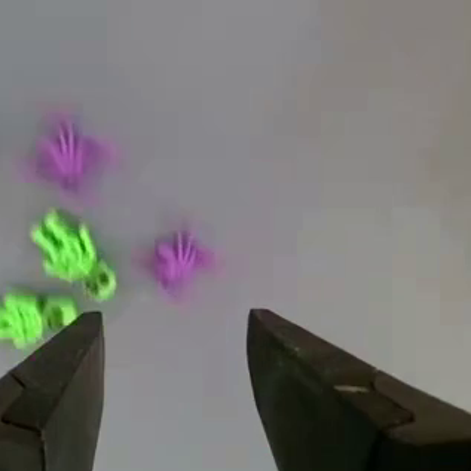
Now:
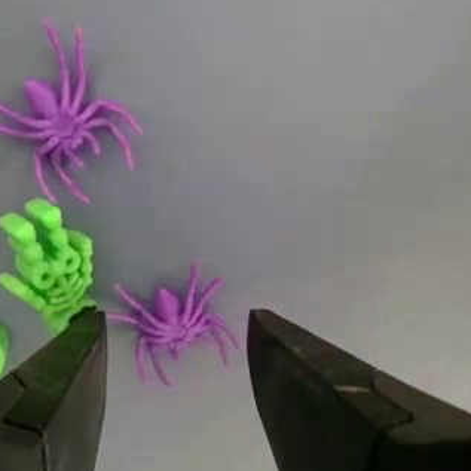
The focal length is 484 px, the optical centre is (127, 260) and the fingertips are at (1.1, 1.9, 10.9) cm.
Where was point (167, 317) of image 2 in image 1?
[167, 261]
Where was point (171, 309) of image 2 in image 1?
[169, 255]
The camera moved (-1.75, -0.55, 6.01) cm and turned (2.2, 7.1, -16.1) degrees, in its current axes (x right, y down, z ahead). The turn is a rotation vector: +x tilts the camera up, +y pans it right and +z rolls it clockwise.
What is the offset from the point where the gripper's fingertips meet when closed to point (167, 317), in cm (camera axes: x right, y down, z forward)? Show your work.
Same point in image 1: (167, 261)
Lens distortion: small
With the camera's turn undone = (167, 261) rotated by (-2.2, -7.1, 16.1) degrees = (103, 282)
Parallax in x = 103 - 167 = -64 px
Pixels from centre = 103 - 127 = -24 px
Depth = (focal length * move right - pixels from centre * move ahead) / parallax = (484 * (-1.75) - (-24) * 6.01) / (-64) = (-847 - (-144.24)) / (-64) = -702.76 / (-64) = 11.0 cm
Right of the camera = (x - centre x) * depth / focal length = (167 - 127) * 11.0 / 484 = 0.9 cm
Down from the camera = (y - centre y) * depth / focal length = (317 - 260) * 11.0 / 484 = 1.3 cm
Offset = (right, down, depth) - fingertips = (0.9, 1.3, 11.0) - (1.1, 1.9, 10.9) = (-0.2, -0.6, 0.1) cm
Between the fingers? yes
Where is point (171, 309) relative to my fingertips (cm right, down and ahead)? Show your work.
Same point in image 1: (169, 255)
Lens distortion: small
With the camera's turn undone = (169, 255) rotated by (-2.2, -7.1, 16.1) degrees = (107, 277)
Parallax in x = 107 - 171 = -64 px
Pixels from centre = 107 - 127 = -20 px
Depth = (focal length * move right - pixels from centre * move ahead) / parallax = (484 * (-1.75) - (-20) * 6.01) / (-64) = (-847 - (-120.2)) / (-64) = -726.8 / (-64) = 11.4 cm
Right of the camera = (x - centre x) * depth / focal length = (171 - 127) * 11.4 / 484 = 1.0 cm
Down from the camera = (y - centre y) * depth / focal length = (309 - 260) * 11.4 / 484 = 1.2 cm
Offset = (right, down, depth) - fingertips = (1.0, 1.2, 11.4) - (1.1, 1.9, 10.9) = (-0.1, -0.7, 0.5) cm
Between the fingers? maybe
